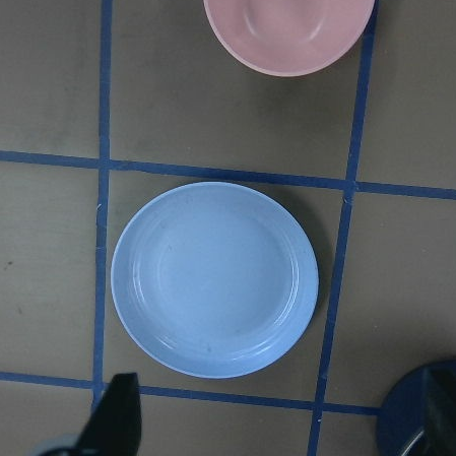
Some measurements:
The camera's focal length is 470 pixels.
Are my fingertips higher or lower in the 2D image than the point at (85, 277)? Lower.
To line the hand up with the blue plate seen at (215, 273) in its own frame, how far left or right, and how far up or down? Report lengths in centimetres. 4.3 centimetres left; 3.5 centimetres down.
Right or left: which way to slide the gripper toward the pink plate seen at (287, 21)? Right.
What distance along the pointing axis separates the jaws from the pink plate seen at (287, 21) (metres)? 0.277 metres.
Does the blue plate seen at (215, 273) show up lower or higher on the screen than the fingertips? Higher.
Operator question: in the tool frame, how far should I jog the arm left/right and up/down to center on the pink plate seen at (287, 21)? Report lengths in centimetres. 2.4 centimetres right; 19.9 centimetres up.
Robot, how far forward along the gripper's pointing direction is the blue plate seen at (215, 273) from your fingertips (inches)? 12.2 inches.
